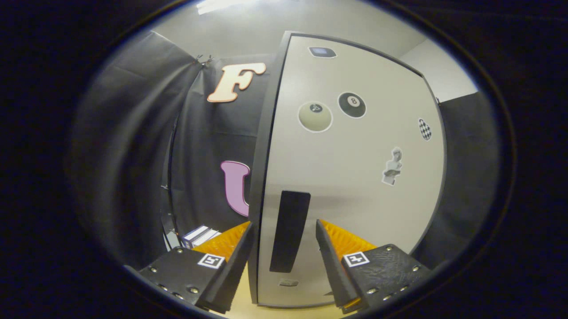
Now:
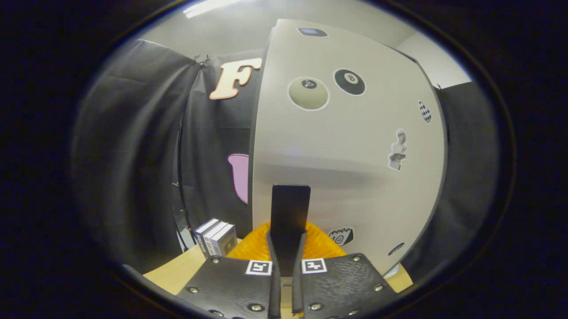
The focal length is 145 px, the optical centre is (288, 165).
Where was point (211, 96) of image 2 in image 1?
[209, 99]
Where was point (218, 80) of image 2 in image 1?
[217, 82]
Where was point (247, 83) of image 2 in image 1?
[247, 88]
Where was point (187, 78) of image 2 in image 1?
[187, 77]
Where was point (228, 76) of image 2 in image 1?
[229, 79]
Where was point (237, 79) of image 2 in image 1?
[237, 83]
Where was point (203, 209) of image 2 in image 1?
[192, 215]
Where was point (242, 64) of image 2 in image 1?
[243, 68]
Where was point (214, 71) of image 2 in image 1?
[214, 73]
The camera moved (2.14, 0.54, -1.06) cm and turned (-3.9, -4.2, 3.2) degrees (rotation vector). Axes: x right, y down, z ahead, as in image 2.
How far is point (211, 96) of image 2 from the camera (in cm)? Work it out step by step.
Match in image 1: (209, 99)
Lens distortion: too large to triangulate
Estimated depth ≈ 66.5 cm
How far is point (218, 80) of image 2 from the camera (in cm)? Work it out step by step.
Match in image 1: (217, 82)
Lens distortion: too large to triangulate
Estimated depth ≈ 65.1 cm
